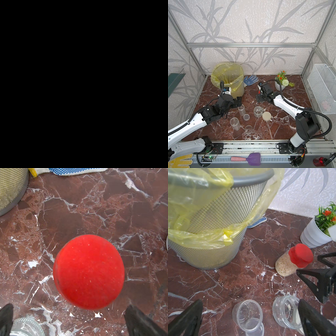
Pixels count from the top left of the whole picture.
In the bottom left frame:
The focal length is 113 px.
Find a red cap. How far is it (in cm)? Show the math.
Pixel: (89, 271)
Endpoints: (60, 249), (118, 295)
Span in pixels = sqrt((118 - 60)^2 + (295 - 249)^2) = 74 px
True span: about 6.4 cm
Distance from the camera = focal length * true span / span in pixels = 113 * 6.4 / 74 = 9.8 cm
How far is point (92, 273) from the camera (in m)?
0.103
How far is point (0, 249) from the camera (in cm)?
23.7
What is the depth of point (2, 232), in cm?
24.6
